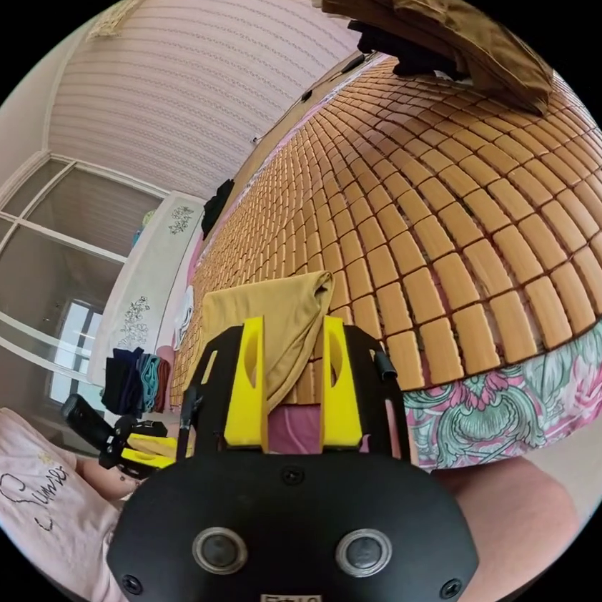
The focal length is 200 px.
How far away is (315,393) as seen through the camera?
179 mm

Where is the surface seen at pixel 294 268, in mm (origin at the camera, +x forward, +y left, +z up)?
(285, 9, 46)

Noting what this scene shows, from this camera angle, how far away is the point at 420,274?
14.2 cm

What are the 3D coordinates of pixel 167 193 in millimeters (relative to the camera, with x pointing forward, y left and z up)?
(1809, 1493, 1257)

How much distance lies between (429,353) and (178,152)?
2485 millimetres

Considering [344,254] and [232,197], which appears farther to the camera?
[232,197]

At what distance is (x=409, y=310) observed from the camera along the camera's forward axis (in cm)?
14.0

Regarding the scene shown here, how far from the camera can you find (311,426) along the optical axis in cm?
17.3

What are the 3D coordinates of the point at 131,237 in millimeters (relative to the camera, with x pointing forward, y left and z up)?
(1745, 1926, 779)

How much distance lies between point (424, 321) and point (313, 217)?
22.7 cm

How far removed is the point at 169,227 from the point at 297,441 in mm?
2080

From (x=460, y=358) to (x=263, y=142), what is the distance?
1.77 meters

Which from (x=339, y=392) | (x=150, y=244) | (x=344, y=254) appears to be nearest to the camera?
(x=339, y=392)

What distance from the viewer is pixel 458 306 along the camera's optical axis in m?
0.11

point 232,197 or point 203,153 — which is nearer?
point 232,197

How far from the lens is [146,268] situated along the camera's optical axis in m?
1.34

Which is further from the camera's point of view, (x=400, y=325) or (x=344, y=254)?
(x=344, y=254)

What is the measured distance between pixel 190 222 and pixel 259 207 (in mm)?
1609

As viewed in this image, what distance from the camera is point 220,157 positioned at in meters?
1.65

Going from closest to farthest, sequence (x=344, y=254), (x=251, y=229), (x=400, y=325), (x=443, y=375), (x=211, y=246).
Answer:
(x=443, y=375) < (x=400, y=325) < (x=344, y=254) < (x=251, y=229) < (x=211, y=246)

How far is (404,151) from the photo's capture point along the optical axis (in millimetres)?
192

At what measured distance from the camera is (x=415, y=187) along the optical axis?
0.17 meters

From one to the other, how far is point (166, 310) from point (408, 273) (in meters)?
1.61
